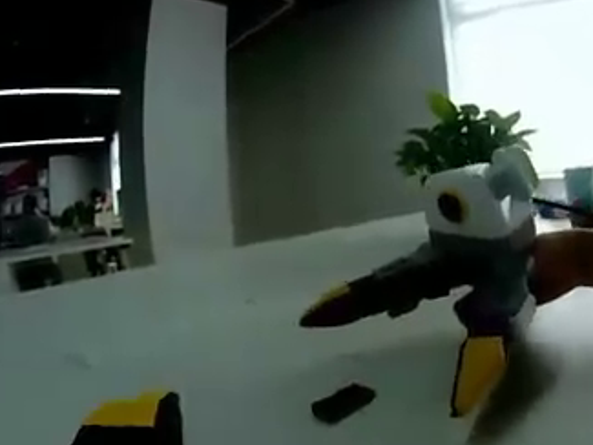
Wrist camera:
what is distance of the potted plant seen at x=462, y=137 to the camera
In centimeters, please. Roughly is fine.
89 cm.
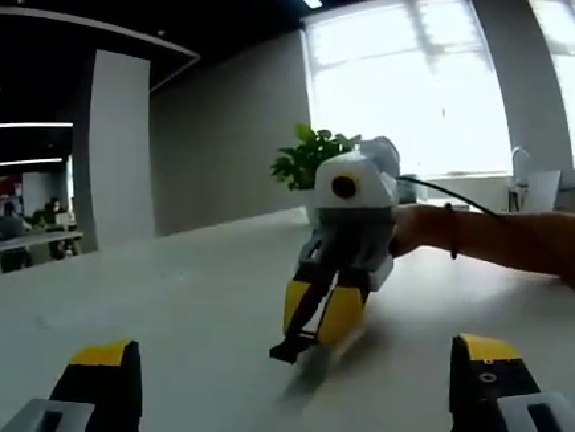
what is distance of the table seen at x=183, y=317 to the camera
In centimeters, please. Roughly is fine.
31 cm.
